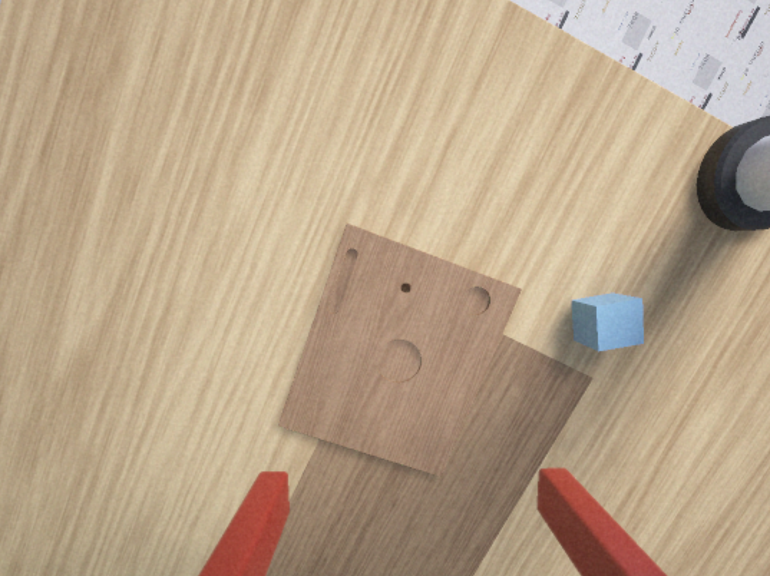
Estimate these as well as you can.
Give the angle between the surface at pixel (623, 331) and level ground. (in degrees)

0 deg

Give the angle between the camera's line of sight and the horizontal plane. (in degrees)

83 deg

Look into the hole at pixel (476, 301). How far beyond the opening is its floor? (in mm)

5 millimeters

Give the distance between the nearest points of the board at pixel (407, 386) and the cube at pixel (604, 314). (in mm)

50 millimeters

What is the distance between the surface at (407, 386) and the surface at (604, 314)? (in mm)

173 millimeters

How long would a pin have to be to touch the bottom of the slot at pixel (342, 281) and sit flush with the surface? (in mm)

5 millimeters

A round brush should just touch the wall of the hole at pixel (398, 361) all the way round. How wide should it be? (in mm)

41 millimeters

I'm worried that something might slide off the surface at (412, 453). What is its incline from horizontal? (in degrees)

0 deg

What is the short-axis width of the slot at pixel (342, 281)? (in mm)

10 millimeters

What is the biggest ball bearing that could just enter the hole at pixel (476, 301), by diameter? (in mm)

25 millimeters

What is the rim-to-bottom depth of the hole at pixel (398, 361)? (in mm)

4 millimeters

